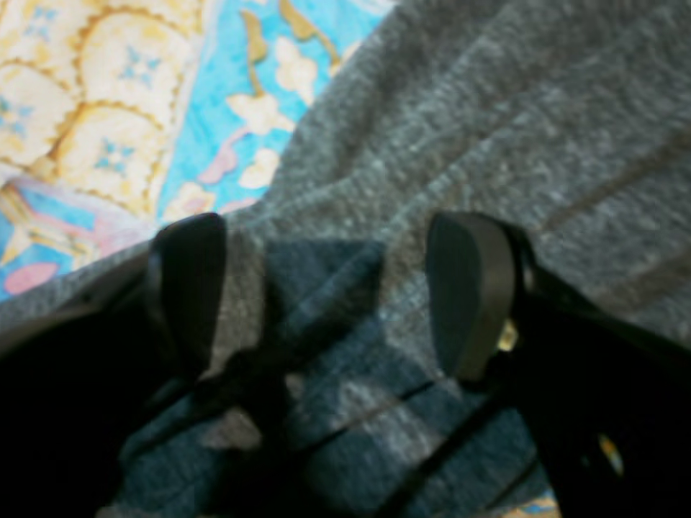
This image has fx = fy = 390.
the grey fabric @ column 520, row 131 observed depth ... 0.12 meters.
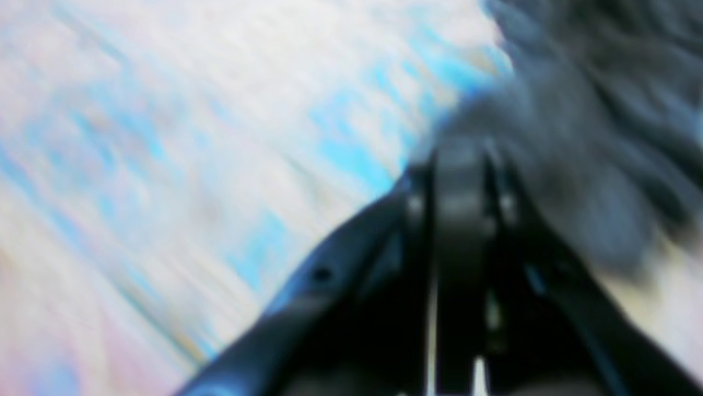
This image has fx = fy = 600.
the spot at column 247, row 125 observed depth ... 0.26 meters.
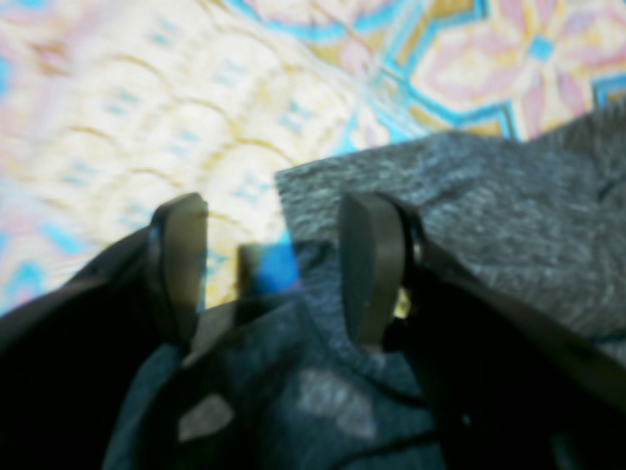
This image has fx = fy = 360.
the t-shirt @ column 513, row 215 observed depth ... 0.11 meters.
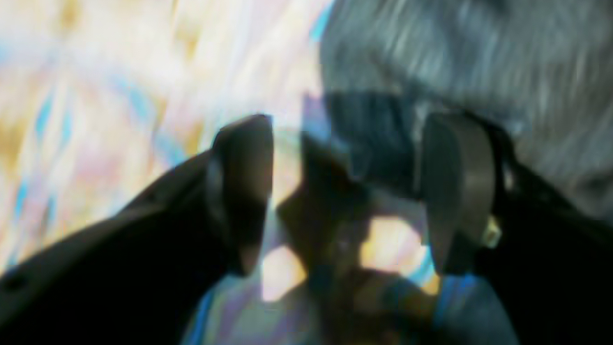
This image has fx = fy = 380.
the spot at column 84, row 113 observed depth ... 0.12 meters.
